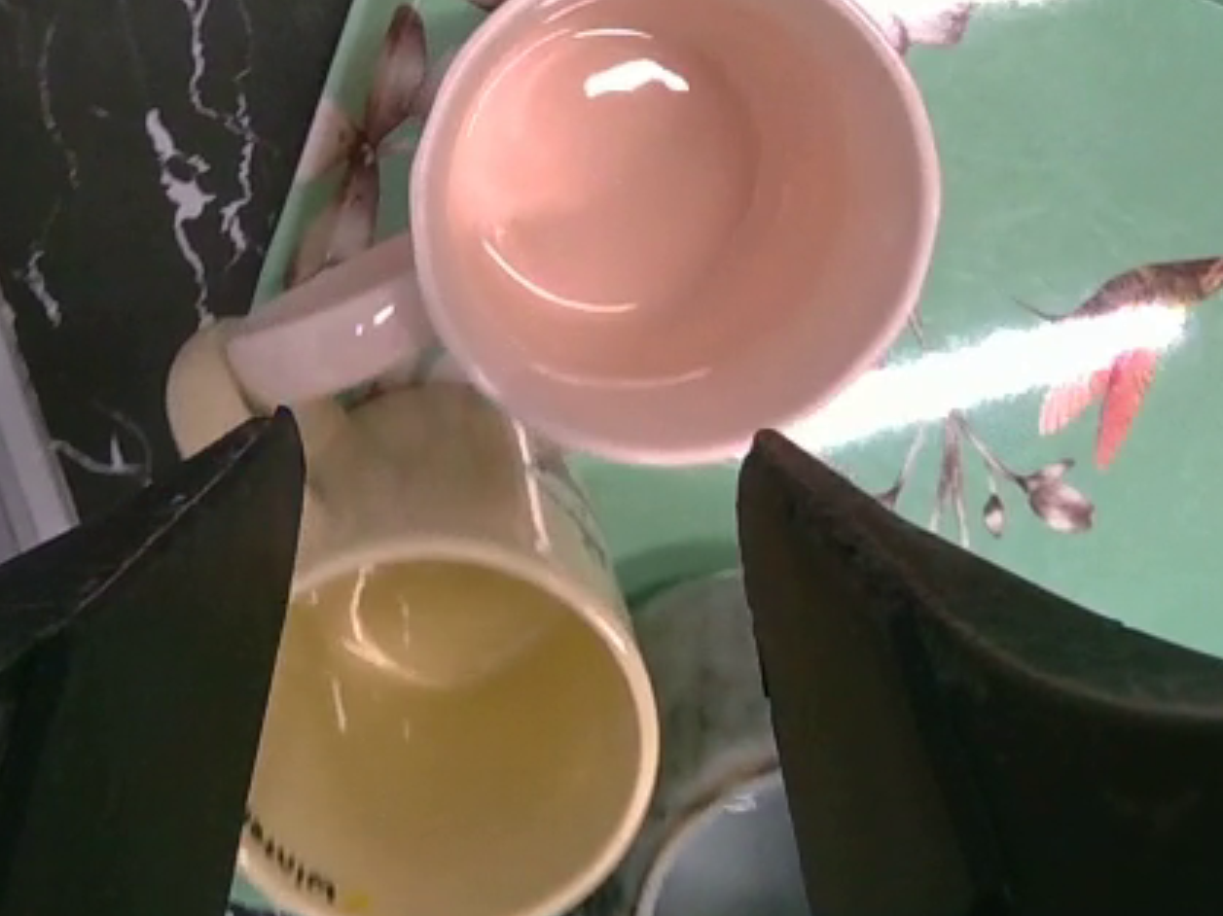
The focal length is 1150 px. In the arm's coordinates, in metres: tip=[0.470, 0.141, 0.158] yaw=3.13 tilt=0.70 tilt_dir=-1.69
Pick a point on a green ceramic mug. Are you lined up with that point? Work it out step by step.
Green ceramic mug: at (701, 914)
Going straight down, the gripper lands at: (496, 377)
Offset right in the picture ~ 0.045 m
Offset up in the picture ~ -0.127 m
Picture right, in the arm's axes = (cos(yaw), sin(yaw)) = (cos(3.13), sin(3.13)) = (-1.000, 0.012)
Picture up, in the arm's axes = (-sin(yaw), cos(yaw)) = (-0.012, -1.000)
Move = offset right * picture right + offset up * picture up = 0.045 * (-1.000, 0.012) + (-0.127) * (-0.012, -1.000) = (-0.043, 0.128) m
New position = tip + move = (0.470, 0.141) + (-0.043, 0.128) = (0.427, 0.269) m
Length of the move = sqrt((-0.043)**2 + 0.128**2) = 0.135 m
Lined up (within 0.02 m)? 0.135 >= 0.02, so no
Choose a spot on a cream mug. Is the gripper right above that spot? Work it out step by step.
Cream mug: at (669, 243)
Going straight down, the gripper lands at: (496, 377)
Offset right in the picture ~ 0.045 m
Offset up in the picture ~ 0.012 m
Picture right, in the arm's axes = (cos(yaw), sin(yaw)) = (cos(3.13), sin(3.13)) = (-1.000, 0.012)
Picture up, in the arm's axes = (-sin(yaw), cos(yaw)) = (-0.012, -1.000)
Move = offset right * picture right + offset up * picture up = 0.045 * (-1.000, 0.012) + 0.012 * (-0.012, -1.000) = (-0.045, -0.011) m
New position = tip + move = (0.470, 0.141) + (-0.045, -0.011) = (0.425, 0.130) m
Length of the move = sqrt((-0.045)**2 + (-0.011)**2) = 0.046 m
Lined up (within 0.02 m)? 0.046 >= 0.02, so no
